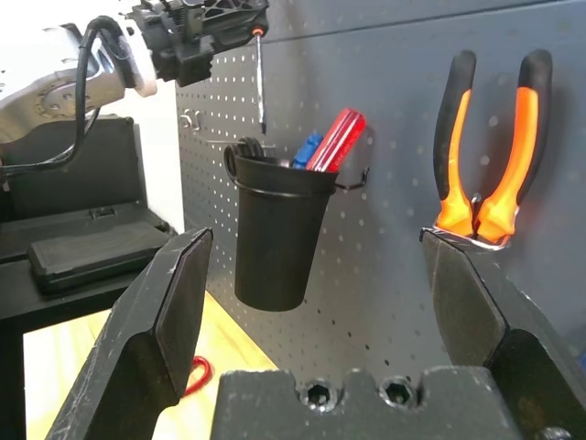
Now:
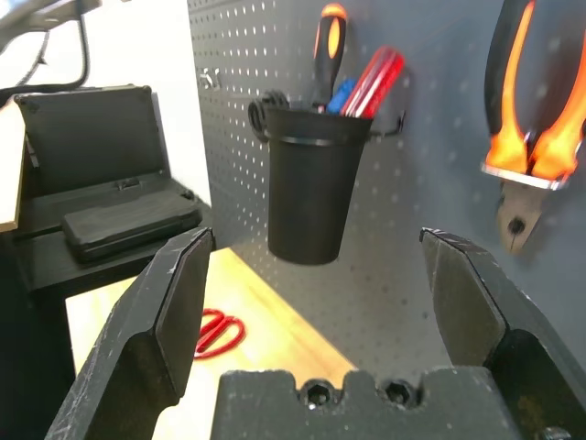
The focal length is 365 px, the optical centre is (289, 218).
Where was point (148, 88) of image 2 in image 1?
[131, 119]
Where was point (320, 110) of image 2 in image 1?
[287, 164]
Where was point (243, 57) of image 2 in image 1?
[222, 102]
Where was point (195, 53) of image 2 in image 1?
[177, 94]
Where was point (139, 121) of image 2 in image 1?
[119, 151]
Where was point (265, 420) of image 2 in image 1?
on the gripper
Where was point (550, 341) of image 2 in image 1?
on the gripper
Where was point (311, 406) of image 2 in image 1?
on the gripper
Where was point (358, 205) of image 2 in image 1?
[325, 251]
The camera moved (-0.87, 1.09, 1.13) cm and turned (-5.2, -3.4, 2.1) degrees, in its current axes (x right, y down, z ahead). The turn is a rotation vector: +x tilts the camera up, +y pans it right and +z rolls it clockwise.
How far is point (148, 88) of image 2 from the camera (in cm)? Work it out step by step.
In image 1: (131, 119)
Lens distortion: small
With the camera's turn undone = (131, 119) rotated by (5.2, 3.4, -2.1) degrees = (148, 91)
Parallax in y = 91 − 88 = 3 px, too small to triangulate
Estimated depth ≈ 137.1 cm
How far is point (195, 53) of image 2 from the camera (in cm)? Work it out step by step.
In image 1: (177, 94)
Lens distortion: small
With the camera's turn undone = (177, 94) rotated by (5.2, 3.4, -2.1) degrees = (192, 62)
Parallax in y = 62 − 53 = 9 px, too small to triangulate
Estimated depth ≈ 63.1 cm
